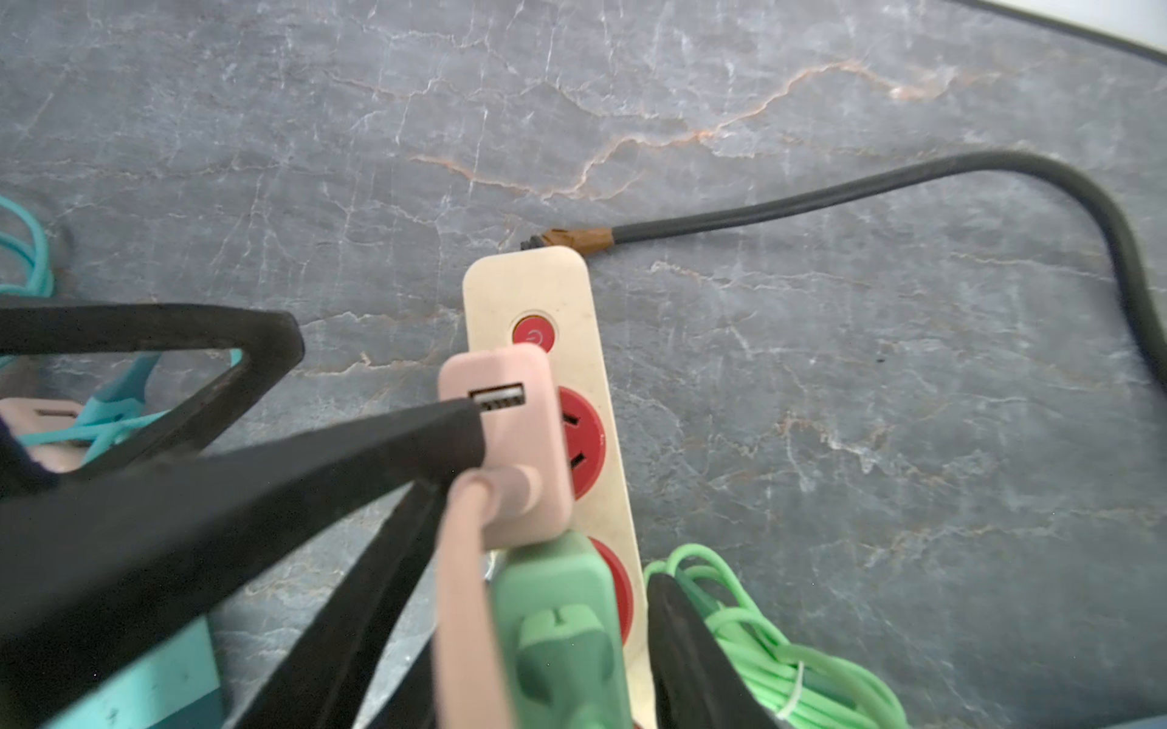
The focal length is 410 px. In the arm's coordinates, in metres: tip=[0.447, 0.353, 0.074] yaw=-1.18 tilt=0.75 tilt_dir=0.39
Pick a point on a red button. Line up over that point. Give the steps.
Red button: at (532, 330)
Where the gripper would land: (572, 595)
Gap right in the picture ≈ -0.015 m
Gap up in the picture ≈ 0.072 m
Picture right, in the arm's axes = (cos(yaw), sin(yaw)) = (cos(-1.18), sin(-1.18)) = (0.381, -0.925)
Picture up, in the arm's axes = (-sin(yaw), cos(yaw)) = (0.925, 0.381)
Move = gap right × picture right + gap up × picture up = -0.015 × (0.381, -0.925) + 0.072 × (0.925, 0.381) = (0.061, 0.041) m
Target = tip + move = (0.447, 0.353) + (0.061, 0.041) = (0.508, 0.394) m
Length of the move = √(0.061² + 0.041²) = 0.073 m
Lined up to begin with (within 0.02 m)? 0.073 ≥ 0.02, so no
